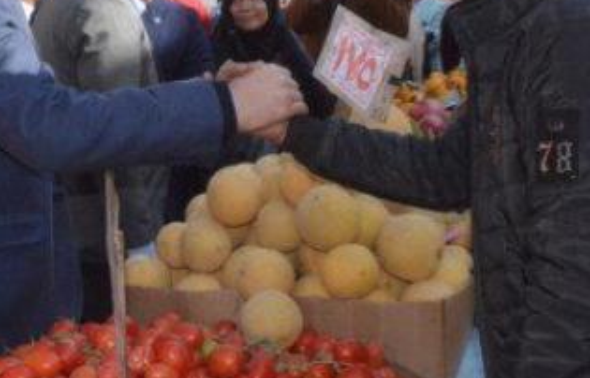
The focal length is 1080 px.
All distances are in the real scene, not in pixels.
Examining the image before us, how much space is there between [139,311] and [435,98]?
12.4ft

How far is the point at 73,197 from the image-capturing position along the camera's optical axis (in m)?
3.91

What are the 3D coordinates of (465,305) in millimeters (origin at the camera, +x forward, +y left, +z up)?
(2820, -433, -297)

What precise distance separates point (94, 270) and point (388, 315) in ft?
5.06

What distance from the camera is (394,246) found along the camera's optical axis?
2.92 meters

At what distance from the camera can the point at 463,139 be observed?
7.45ft

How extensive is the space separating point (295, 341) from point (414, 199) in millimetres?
559

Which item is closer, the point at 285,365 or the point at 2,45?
the point at 2,45

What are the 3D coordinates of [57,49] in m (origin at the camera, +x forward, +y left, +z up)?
(3.98, 0.89, 0.52)

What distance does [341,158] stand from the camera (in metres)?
2.37

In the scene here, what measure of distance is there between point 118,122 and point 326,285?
3.25 feet

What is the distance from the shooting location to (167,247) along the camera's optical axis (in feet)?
10.3

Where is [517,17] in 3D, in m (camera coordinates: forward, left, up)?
(1.70, -0.35, 0.27)

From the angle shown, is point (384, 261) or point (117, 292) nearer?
point (117, 292)

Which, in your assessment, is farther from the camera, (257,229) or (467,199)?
(257,229)

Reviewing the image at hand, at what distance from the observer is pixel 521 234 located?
1677mm

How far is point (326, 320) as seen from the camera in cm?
276

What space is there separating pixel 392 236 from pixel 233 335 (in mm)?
665

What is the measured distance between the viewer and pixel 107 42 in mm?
3881

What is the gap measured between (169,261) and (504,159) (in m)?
1.61

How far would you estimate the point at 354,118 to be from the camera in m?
4.16

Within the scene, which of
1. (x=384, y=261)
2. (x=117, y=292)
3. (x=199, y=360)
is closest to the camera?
(x=117, y=292)

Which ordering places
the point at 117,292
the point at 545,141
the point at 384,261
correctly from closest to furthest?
the point at 545,141 < the point at 117,292 < the point at 384,261
